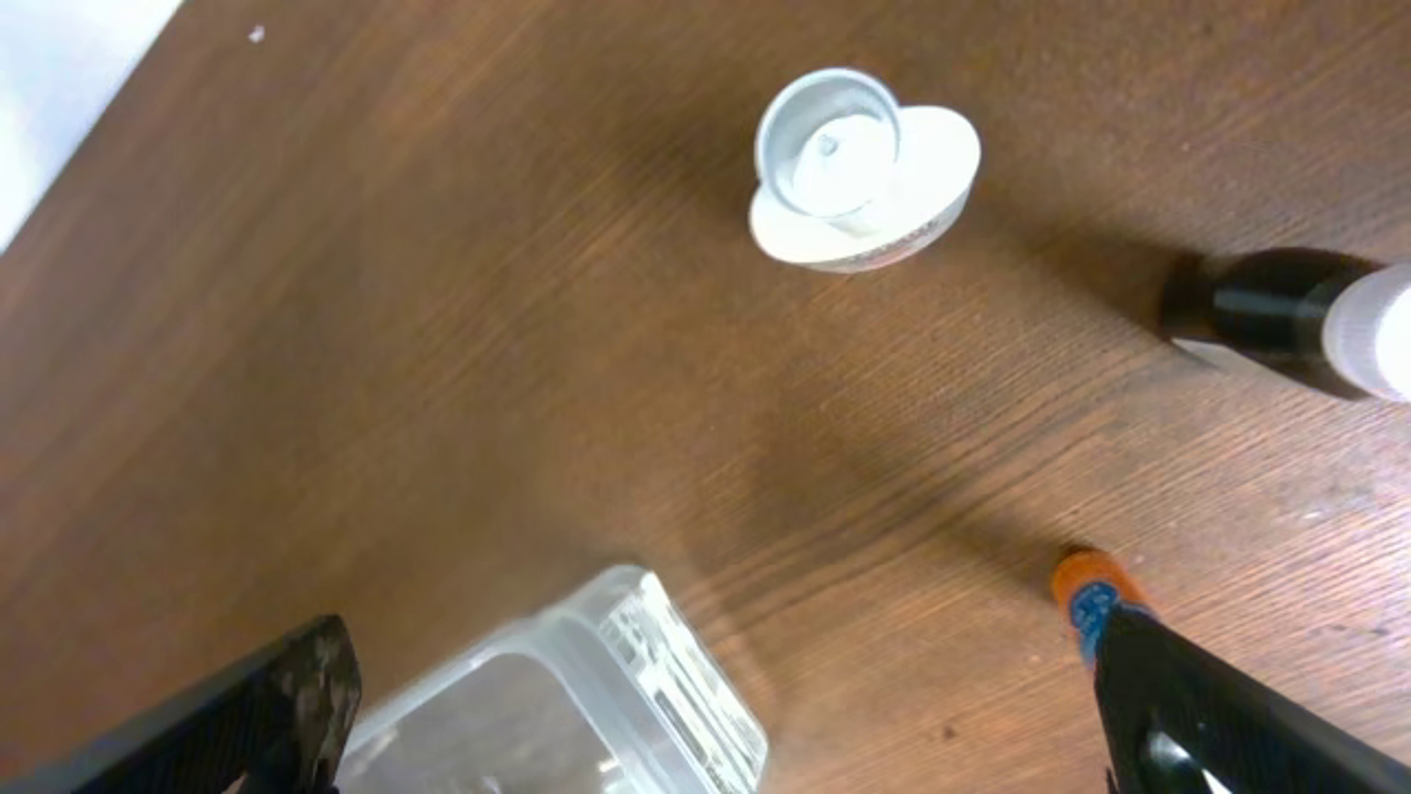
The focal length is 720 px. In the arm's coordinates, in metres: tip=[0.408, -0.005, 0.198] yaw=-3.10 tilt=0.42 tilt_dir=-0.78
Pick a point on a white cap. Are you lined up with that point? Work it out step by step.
White cap: pixel (1370, 316)
Spot straight below the gripper: (851, 423)
Gap right in the picture ≈ 0.116 m
Gap up in the picture ≈ 0.045 m
Picture right, in the arm's axes = (cos(yaw), sin(yaw)) = (cos(-3.10), sin(-3.10)) = (-0.999, -0.042)
Picture up, in the arm's axes = (-sin(yaw), cos(yaw)) = (0.042, -0.999)
Move = gap right · picture right + gap up · picture up = 0.116 · (-0.999, -0.042) + 0.045 · (0.042, -0.999) = (-0.114, -0.050) m
New position = tip + move = (0.408, -0.005) + (-0.114, -0.050) = (0.294, -0.055) m
Length of the move = √((-0.114)² + (-0.050)²) = 0.124 m
Lined up (within 0.02 m)? 0.124 ≥ 0.02, so no
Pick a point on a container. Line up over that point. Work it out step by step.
Container: pixel (585, 706)
Spot straight below the gripper: (851, 423)
Gap right in the picture ≈ -0.076 m
Gap up in the picture ≈ -0.087 m
Picture right, in the arm's axes = (cos(yaw), sin(yaw)) = (cos(-3.10), sin(-3.10)) = (-0.999, -0.042)
Picture up, in the arm's axes = (-sin(yaw), cos(yaw)) = (0.042, -0.999)
Move = gap right · picture right + gap up · picture up = -0.076 · (-0.999, -0.042) + (-0.087) · (0.042, -0.999) = (0.072, 0.090) m
New position = tip + move = (0.408, -0.005) + (0.072, 0.090) = (0.480, 0.085) m
Length of the move = √(0.072² + 0.090²) = 0.115 m
Lined up already (within 0.02 m)? 0.115 ≥ 0.02, so no
